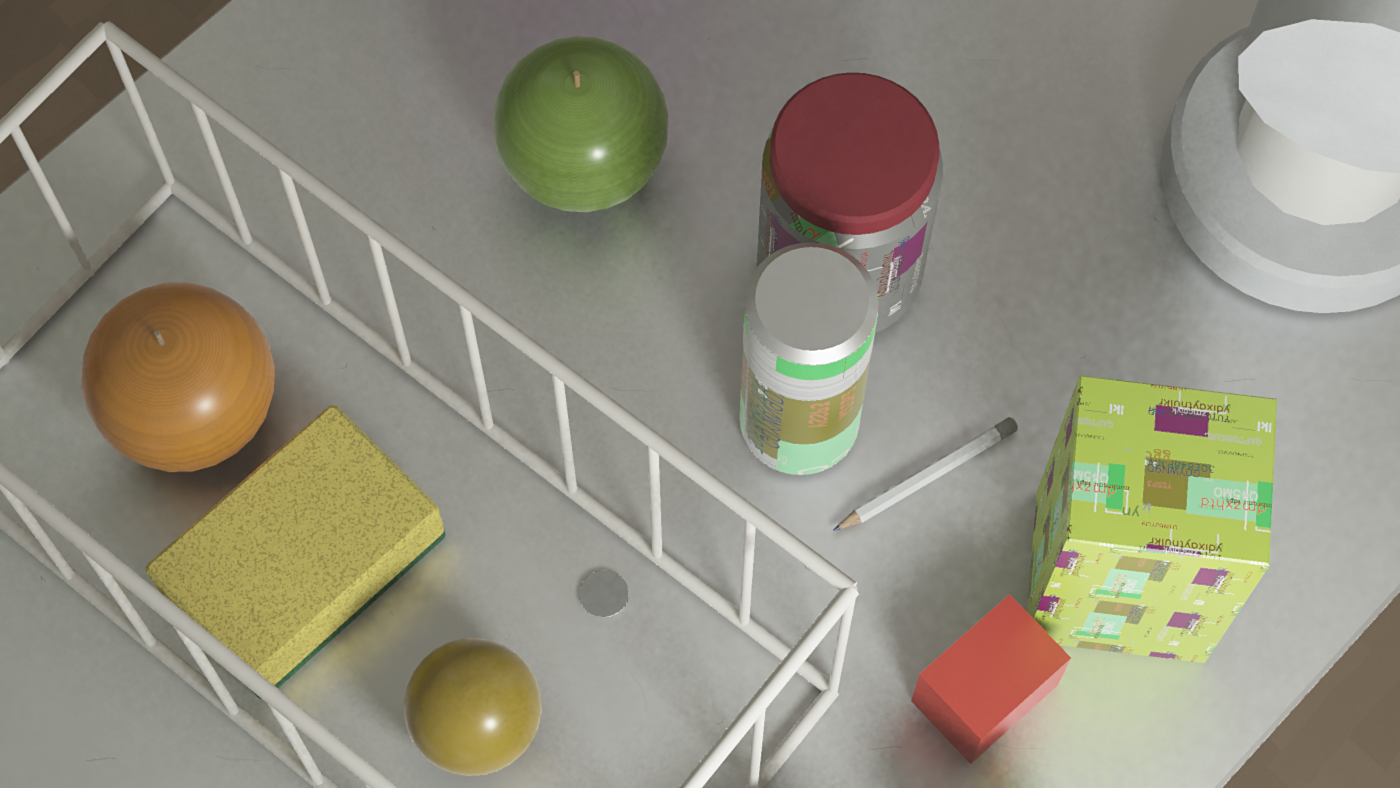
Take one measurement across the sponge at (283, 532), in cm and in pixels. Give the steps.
Actual span ≈ 7.5 cm
Opposite edges: (240, 484), (358, 615)
Span in pixels = sqrt((358 - 240)^2 + (615 - 484)^2) = 176 px
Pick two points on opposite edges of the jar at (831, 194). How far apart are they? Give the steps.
Actual span ≈ 7.3 cm
Opposite edges: (761, 181), (934, 215)
Span in pixels = sqrt((934 - 761)^2 + (215 - 181)^2) = 176 px
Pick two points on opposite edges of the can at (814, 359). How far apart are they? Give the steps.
Actual span ≈ 5.2 cm
Opposite edges: (742, 354), (869, 363)
Span in pixels = sqrt((869 - 742)^2 + (363 - 354)^2) = 127 px
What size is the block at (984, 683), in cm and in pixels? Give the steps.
Actual span ≈ 6.2 cm
Opposite edges: (936, 727), (1043, 630)
Span in pixels = sqrt((1043 - 936)^2 + (727 - 630)^2) = 144 px
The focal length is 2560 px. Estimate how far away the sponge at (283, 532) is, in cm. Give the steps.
Depth = focal length * actual span / span in pixels = 2560 * 7.5 / 176 = 109.1 cm
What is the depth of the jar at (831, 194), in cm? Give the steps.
Depth = focal length * actual span / span in pixels = 2560 * 7.3 / 176 = 106.2 cm
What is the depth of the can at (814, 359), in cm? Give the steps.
Depth = focal length * actual span / span in pixels = 2560 * 5.2 / 127 = 104.8 cm
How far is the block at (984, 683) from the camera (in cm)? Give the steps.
Depth = focal length * actual span / span in pixels = 2560 * 6.2 / 144 = 110.2 cm
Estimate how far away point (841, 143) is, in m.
1.054
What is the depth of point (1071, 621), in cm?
106.6
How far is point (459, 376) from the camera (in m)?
1.145
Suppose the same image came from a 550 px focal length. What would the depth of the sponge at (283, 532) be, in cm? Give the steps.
Depth = focal length * actual span / span in pixels = 550 * 7.5 / 176 = 23.4 cm
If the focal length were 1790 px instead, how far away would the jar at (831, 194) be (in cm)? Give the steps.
Depth = focal length * actual span / span in pixels = 1790 * 7.3 / 176 = 74.2 cm
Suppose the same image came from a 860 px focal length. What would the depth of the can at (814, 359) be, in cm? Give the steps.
Depth = focal length * actual span / span in pixels = 860 * 5.2 / 127 = 35.2 cm
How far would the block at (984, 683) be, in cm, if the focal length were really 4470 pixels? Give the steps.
Depth = focal length * actual span / span in pixels = 4470 * 6.2 / 144 = 192.5 cm
